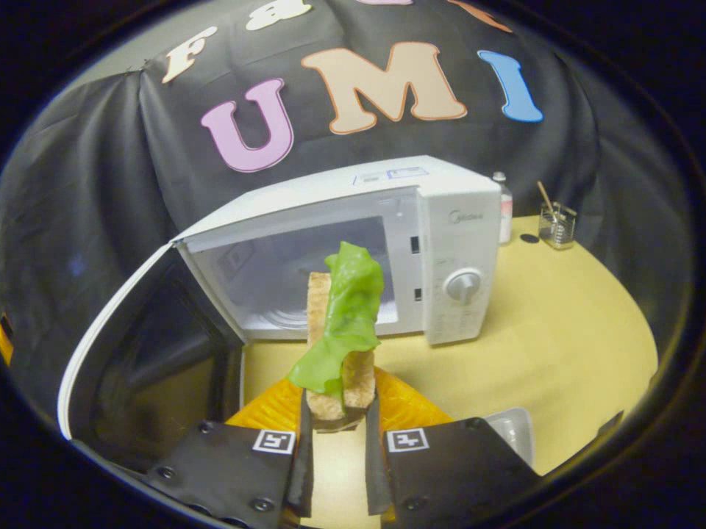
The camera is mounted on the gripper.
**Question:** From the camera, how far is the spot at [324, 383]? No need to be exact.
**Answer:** ~9 cm

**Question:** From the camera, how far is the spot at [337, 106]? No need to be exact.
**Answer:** ~43 cm

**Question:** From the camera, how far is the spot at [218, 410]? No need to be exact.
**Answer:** ~19 cm

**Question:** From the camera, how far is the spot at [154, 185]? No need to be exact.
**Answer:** ~52 cm

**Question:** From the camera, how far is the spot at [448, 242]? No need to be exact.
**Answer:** ~19 cm

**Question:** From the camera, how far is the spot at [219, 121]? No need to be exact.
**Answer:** ~46 cm

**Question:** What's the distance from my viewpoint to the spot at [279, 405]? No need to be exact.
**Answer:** ~9 cm

